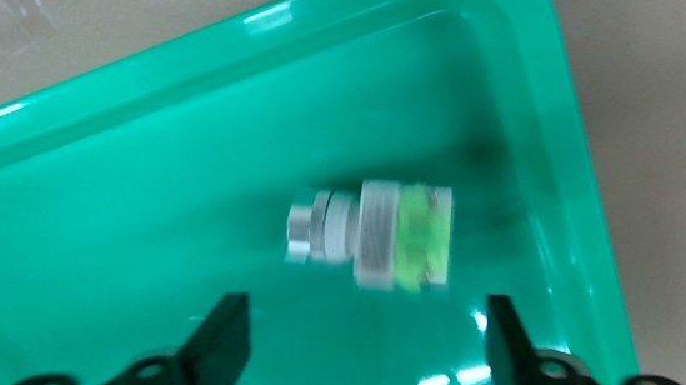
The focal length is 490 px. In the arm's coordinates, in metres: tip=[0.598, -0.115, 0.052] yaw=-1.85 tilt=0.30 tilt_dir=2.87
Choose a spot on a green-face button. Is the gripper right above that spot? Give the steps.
Green-face button: pixel (376, 234)
Spot straight below the gripper: (371, 271)
Offset right in the image ≈ 0.003 m
Offset up in the image ≈ 0.012 m
Image right, in the arm's axes = (cos(yaw), sin(yaw)) = (cos(-1.85), sin(-1.85)) = (-0.276, -0.961)
Image up, in the arm's axes = (-sin(yaw), cos(yaw)) = (0.961, -0.276)
Move = offset right * image right + offset up * image up = 0.003 * (-0.276, -0.961) + 0.012 * (0.961, -0.276) = (0.011, -0.006) m
Goal = tip + move = (0.598, -0.115) + (0.011, -0.006) = (0.609, -0.121) m
Distance to move = sqrt(0.011^2 + (-0.006)^2) = 0.013 m
Lined up (within 0.02 m)? 0.013 < 0.02, so yes
